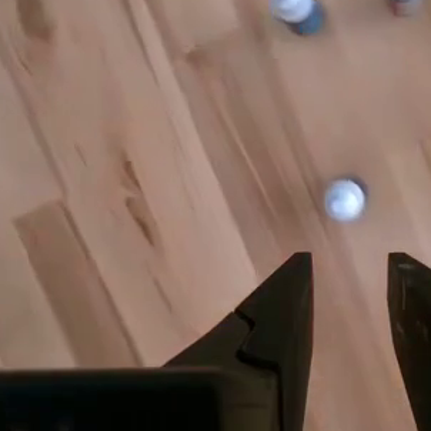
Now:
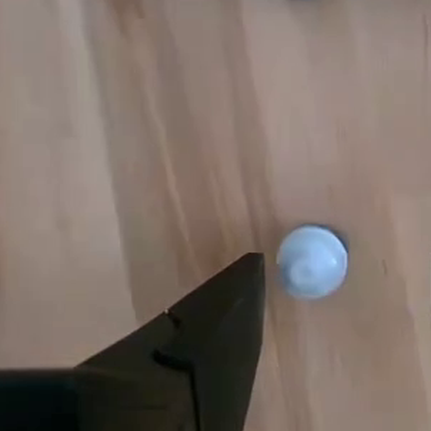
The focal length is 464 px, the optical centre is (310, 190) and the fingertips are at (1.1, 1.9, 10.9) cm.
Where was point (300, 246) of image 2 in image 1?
[335, 193]
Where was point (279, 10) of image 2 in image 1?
[296, 47]
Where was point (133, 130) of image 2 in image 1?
[219, 138]
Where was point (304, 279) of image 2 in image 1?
[341, 209]
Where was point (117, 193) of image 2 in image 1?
[219, 180]
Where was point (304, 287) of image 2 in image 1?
[342, 214]
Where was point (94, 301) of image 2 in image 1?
[222, 251]
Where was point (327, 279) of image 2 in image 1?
[354, 208]
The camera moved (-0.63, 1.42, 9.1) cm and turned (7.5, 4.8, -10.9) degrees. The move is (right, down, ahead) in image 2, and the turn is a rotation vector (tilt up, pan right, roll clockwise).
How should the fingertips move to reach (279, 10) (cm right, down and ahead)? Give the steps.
In image 1: (296, 47)
Lens distortion: small
Corrected for the turn = (296, 47) rotated by (-7.5, -4.8, 10.9) degrees = (279, 107)
Shift in y = 107 - 10 = 97 px
Pixels from centre = 107 - 190 = -83 px
Depth = (focal length * move down - pixels from centre * move ahead) / shift = (464 * 1.42 - (-83) * 9.1) / 97 = (658.88 - (-755.3)) / 97 = 1414.18 / 97 = 14.6 cm
Right of the camera = (x - centre x) * depth / focal length = (279 - 310) * 14.6 / 464 = -1.0 cm
Down from the camera = (y - centre y) * depth / focal length = (10 - 190) * 14.6 / 464 = -5.7 cm
Offset = (right, down, depth) - fingertips = (-1.0, -5.7, 14.6) - (1.1, 1.9, 10.9) = (-2.1, -7.6, 3.7) cm
Between the fingers? no
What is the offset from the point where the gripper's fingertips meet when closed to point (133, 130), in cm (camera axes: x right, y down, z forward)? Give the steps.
In image 1: (219, 138)
Lens distortion: small
Corrected for the turn = (219, 138) rotated by (-7.5, -4.8, 10.9) degrees = (185, 178)
Shift in x = 185 - 133 = 52 px
Pixels from centre = 185 - 310 = -125 px
Depth = (focal length * move right - pixels from centre * move ahead) / shift = (464 * (-0.63) - (-125) * 9.1) / 52 = (-292.32 - (-1137.5)) / 52 = 845.18 / 52 = 16.3 cm
Right of the camera = (x - centre x) * depth / focal length = (133 - 310) * 16.3 / 464 = -6.2 cm
Down from the camera = (y - centre y) * depth / focal length = (130 - 190) * 16.3 / 464 = -2.1 cm
Offset = (right, down, depth) - fingertips = (-6.2, -2.1, 16.3) - (1.1, 1.9, 10.9) = (-7.3, -4.0, 5.4) cm
Between the fingers? no
